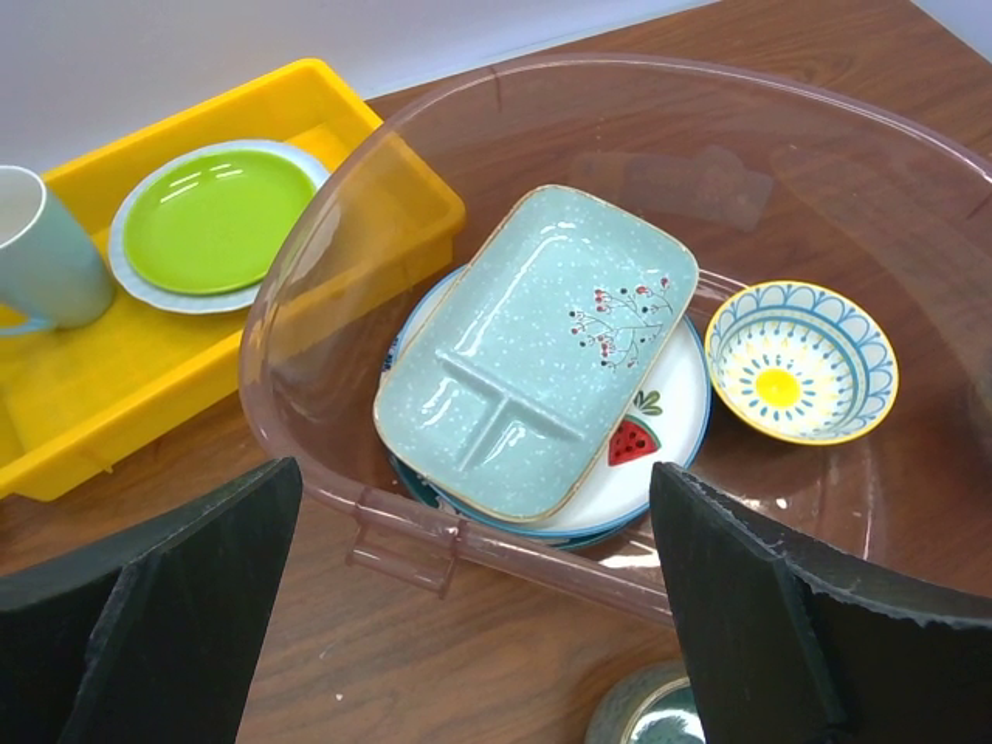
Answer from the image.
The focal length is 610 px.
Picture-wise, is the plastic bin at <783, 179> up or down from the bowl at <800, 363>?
Up.

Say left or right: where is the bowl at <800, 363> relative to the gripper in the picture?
Right.

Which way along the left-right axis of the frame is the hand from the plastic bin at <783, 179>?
Left.

